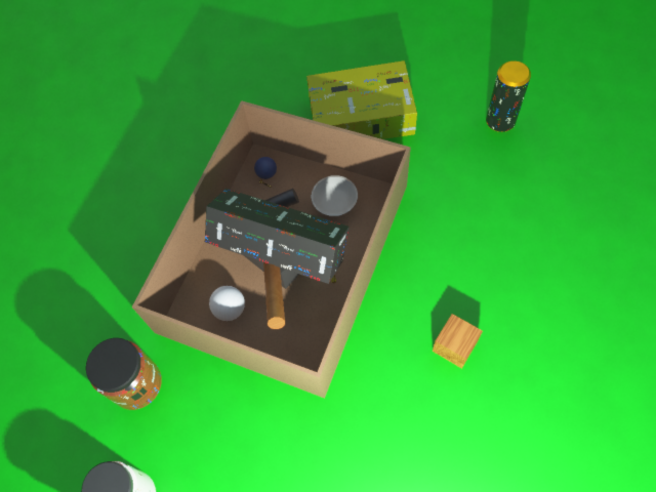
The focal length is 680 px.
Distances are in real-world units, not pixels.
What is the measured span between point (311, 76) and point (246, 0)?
30.9cm

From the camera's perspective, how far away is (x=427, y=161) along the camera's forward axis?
3.988 feet

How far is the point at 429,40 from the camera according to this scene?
4.386 ft

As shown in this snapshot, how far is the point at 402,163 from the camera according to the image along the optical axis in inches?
42.34

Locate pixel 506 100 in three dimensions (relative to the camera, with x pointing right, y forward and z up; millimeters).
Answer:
(299, 1151, 243)

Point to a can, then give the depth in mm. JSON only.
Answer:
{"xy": [507, 95], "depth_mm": 1140}

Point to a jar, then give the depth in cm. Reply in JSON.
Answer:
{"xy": [123, 373], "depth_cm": 95.2}

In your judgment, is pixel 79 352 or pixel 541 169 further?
pixel 541 169

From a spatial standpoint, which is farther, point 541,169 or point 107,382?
point 541,169

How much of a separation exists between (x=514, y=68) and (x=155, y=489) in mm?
870

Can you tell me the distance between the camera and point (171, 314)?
3.641ft

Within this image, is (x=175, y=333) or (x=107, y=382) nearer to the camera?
(x=107, y=382)

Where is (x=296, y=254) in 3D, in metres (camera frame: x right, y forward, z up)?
(-0.047, 1.004, -0.013)

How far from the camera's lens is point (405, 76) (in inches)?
48.03

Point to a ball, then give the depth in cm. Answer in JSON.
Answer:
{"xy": [227, 302], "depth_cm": 105.5}

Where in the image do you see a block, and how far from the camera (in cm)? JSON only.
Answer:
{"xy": [456, 340], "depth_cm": 101.6}

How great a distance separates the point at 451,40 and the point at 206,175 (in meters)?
0.577

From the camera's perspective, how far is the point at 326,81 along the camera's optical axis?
4.020 ft

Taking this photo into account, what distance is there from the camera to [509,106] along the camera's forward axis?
3.812ft

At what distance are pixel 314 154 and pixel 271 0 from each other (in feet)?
1.366

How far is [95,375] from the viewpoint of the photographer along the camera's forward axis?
0.953 metres
